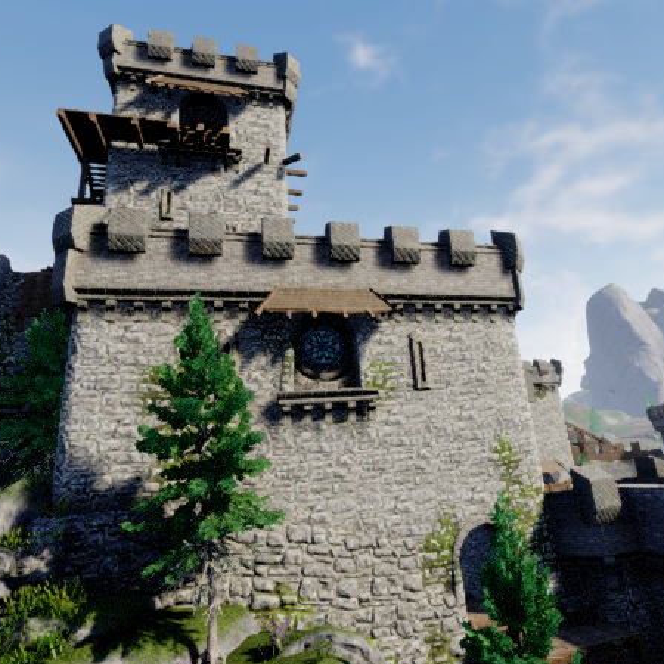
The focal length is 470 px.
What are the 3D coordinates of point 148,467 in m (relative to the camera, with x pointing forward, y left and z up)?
(18.39, 6.61, -4.88)

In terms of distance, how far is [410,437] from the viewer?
2051cm

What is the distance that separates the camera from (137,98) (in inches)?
1127

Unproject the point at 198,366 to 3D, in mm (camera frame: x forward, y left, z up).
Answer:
(15019, 3999, -1011)

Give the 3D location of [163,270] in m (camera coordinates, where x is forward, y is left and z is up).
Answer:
(20.08, 6.82, 2.58)

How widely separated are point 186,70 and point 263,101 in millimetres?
4766

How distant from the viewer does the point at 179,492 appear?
15.2m

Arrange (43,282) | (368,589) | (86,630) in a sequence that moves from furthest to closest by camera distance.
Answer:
(43,282) > (368,589) > (86,630)

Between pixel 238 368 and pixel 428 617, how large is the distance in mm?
12121

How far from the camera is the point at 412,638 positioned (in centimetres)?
1783

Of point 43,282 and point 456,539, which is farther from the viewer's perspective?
point 43,282

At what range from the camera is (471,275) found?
75.2 ft

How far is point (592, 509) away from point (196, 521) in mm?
15981

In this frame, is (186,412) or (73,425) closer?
(186,412)

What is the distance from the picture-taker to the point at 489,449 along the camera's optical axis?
2104cm

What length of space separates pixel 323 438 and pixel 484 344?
901cm

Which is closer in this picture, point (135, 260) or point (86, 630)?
point (86, 630)

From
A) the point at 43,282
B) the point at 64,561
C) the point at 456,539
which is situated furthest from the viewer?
the point at 43,282

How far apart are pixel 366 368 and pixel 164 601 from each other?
10.9 meters

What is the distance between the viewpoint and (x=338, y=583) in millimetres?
17924

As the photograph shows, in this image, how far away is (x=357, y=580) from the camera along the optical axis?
18.2 meters

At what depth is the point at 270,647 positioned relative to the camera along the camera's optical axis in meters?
14.6

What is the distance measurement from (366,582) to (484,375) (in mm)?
10133
